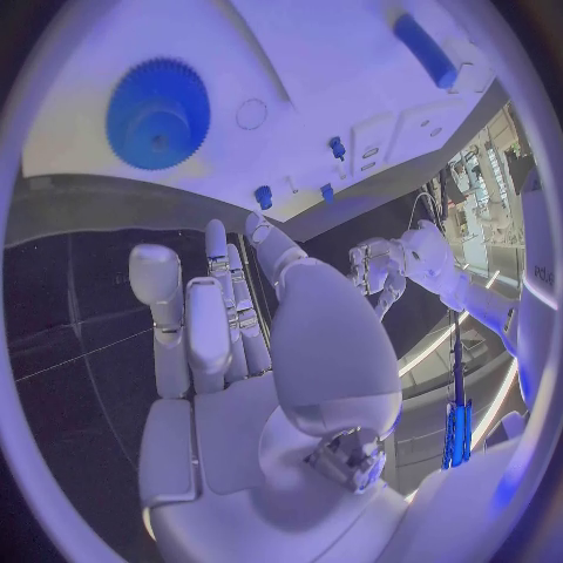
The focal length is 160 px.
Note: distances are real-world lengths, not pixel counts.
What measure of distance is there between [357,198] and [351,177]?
0.16 meters

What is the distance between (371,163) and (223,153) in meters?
0.21

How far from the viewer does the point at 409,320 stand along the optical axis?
110.1 centimetres

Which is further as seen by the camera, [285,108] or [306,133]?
[306,133]

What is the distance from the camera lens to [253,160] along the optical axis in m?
0.14

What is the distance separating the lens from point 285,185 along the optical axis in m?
0.21

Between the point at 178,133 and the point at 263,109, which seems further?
the point at 263,109

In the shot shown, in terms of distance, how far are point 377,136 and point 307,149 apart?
0.09 metres

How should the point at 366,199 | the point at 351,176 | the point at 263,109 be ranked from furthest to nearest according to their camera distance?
the point at 366,199 > the point at 351,176 > the point at 263,109

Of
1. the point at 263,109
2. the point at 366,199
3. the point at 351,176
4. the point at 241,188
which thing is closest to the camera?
the point at 263,109

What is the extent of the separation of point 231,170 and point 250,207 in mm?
92

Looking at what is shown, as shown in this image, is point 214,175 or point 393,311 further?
point 393,311

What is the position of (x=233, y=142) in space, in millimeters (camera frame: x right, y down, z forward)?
(-34, -91, 108)

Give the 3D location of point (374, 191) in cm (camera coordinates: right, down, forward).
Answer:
(27.1, -19.6, 35.8)

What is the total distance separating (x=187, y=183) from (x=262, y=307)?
0.81 metres

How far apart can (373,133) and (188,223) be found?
0.832ft

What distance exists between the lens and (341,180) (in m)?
0.24

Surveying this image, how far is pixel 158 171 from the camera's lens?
9.6 centimetres

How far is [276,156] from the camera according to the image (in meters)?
0.14

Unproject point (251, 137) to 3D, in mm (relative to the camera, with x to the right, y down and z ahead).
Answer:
(-20, -95, 110)

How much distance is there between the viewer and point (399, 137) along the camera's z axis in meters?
0.14

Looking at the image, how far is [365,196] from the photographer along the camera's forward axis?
14.68 inches

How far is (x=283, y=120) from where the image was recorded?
0.10 m
